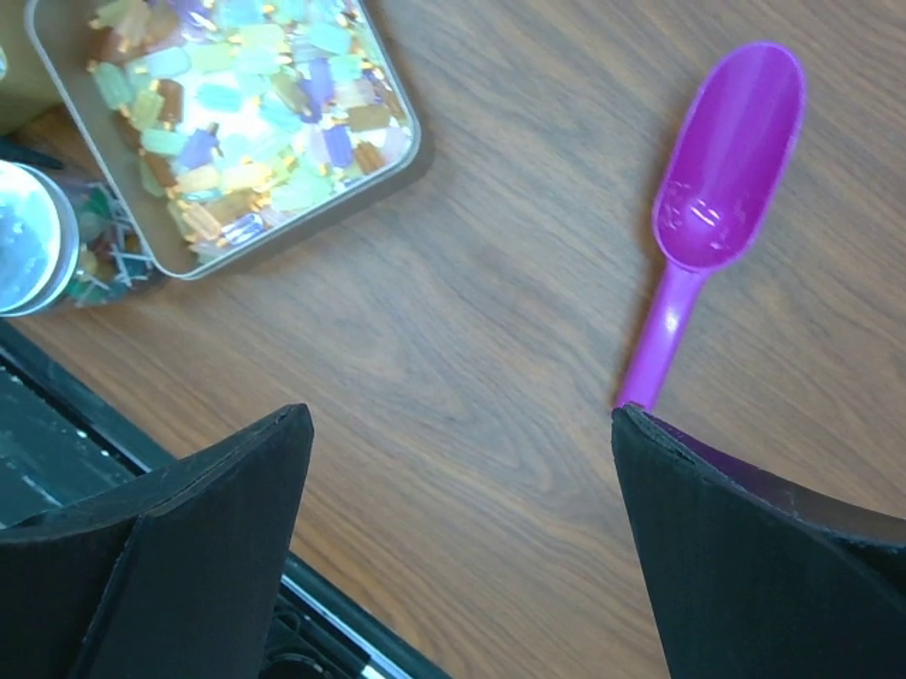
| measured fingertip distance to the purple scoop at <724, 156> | 26.0 cm. |
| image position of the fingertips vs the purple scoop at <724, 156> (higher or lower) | Lower. |
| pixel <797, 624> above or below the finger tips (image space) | Below. |
